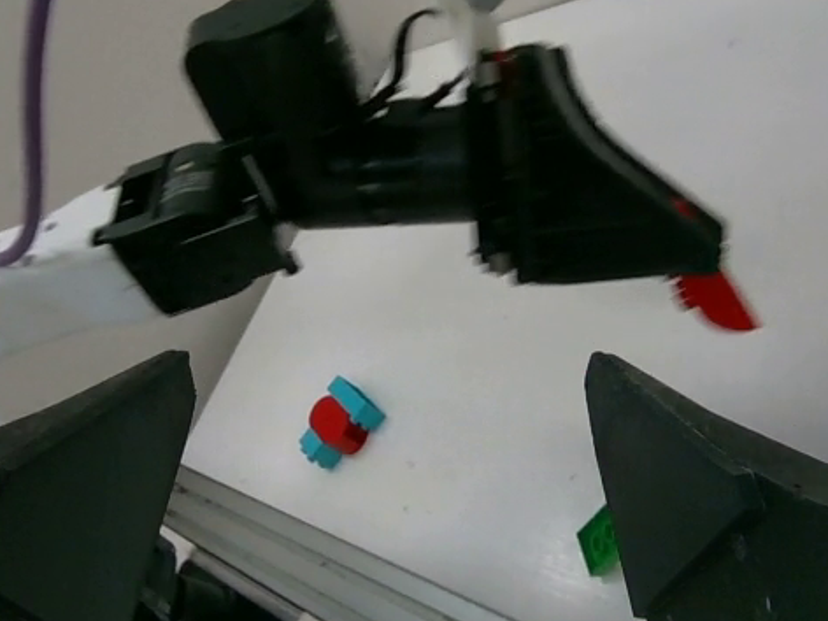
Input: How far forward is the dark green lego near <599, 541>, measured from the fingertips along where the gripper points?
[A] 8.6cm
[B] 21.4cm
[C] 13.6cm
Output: A
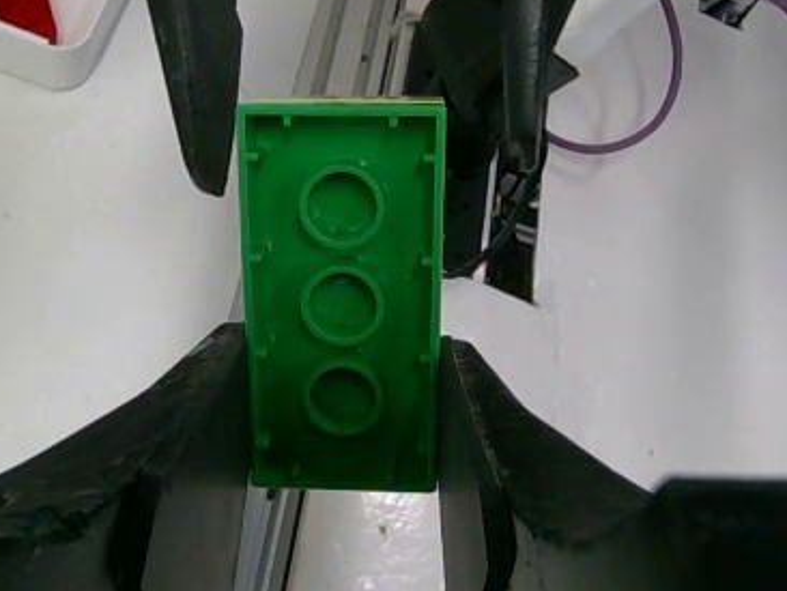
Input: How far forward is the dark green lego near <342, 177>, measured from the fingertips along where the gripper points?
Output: 1.2cm.
